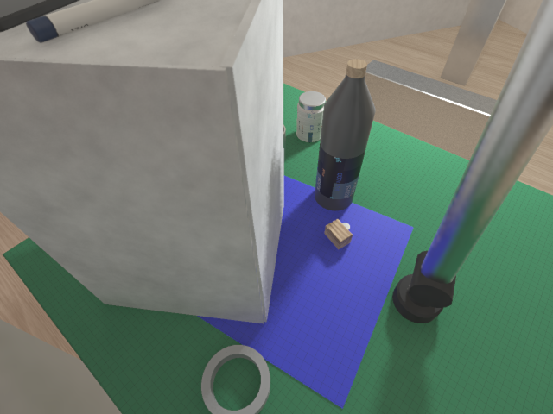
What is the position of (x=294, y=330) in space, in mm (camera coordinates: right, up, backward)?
(30, -211, -543)

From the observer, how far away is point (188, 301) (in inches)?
20.24

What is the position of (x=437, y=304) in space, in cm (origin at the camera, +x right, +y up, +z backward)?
(24.7, -15.0, -48.7)

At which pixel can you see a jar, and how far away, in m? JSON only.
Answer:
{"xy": [310, 116], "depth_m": 0.782}

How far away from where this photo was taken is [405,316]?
545 millimetres

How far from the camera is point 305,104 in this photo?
0.768 meters

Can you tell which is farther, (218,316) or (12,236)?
(12,236)

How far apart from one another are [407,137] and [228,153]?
73.7 centimetres

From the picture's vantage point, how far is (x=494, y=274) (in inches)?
23.68

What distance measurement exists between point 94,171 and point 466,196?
0.373 m

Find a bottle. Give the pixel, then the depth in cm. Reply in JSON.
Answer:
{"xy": [344, 139], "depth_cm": 55.0}

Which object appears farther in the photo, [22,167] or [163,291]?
[163,291]

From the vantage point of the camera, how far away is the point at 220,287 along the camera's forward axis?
1.492 ft

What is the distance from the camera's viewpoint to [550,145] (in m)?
2.171

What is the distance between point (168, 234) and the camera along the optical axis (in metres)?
0.358

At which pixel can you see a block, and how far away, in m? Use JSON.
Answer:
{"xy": [338, 234], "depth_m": 0.629}

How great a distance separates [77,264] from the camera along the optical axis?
1.496ft

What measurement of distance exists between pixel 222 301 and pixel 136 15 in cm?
38.6

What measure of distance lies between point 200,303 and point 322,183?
33.2cm

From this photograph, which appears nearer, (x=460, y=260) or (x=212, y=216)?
(x=212, y=216)
